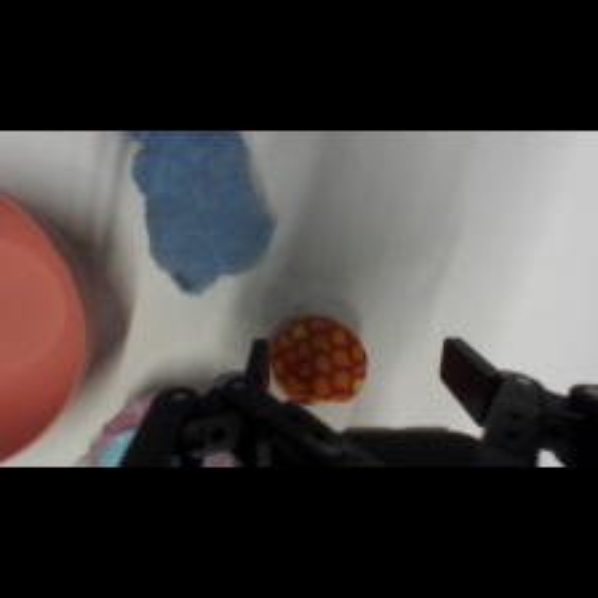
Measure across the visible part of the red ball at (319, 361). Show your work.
Physical size ≈ 5.4 cm
Edge pixels: (319, 316), (319, 401)
Apparent size = 401 - 316 = 85 px
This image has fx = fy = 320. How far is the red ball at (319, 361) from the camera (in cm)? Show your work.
Distance from the camera = focal length · physical size / apparent size = 320 · 5.4 / 85 = 20.3 cm
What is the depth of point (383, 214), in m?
0.247
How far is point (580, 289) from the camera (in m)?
0.283
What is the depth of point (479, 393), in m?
0.122
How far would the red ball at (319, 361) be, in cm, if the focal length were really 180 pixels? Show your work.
Distance from the camera = focal length · physical size / apparent size = 180 · 5.4 / 85 = 11.4 cm
